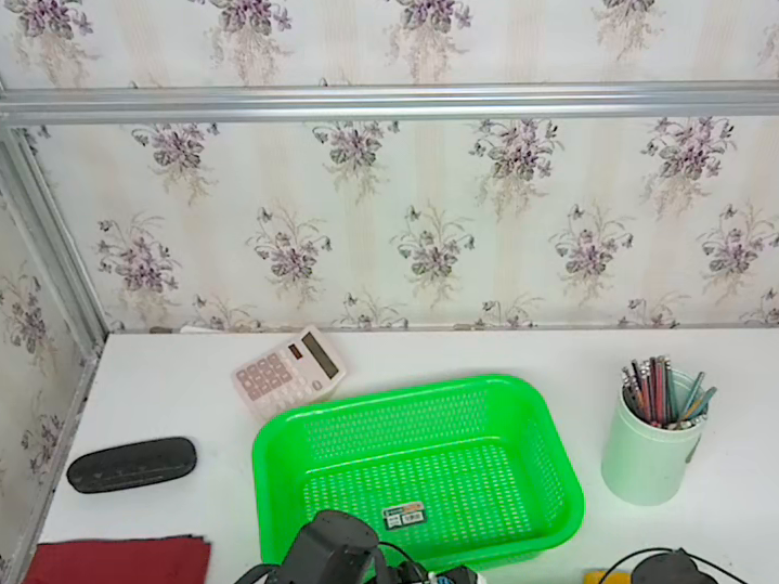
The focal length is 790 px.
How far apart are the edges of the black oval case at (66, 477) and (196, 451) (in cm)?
16.6
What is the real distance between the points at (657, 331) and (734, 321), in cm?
12.4
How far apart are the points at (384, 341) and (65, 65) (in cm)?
55.3
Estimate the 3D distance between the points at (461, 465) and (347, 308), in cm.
34.0
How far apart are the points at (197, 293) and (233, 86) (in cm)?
34.9
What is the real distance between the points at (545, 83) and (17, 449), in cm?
84.1
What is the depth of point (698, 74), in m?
0.973
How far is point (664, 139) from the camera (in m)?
1.046
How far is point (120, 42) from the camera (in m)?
0.938
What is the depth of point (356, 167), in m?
1.077
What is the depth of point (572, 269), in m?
1.196
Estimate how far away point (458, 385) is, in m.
1.036
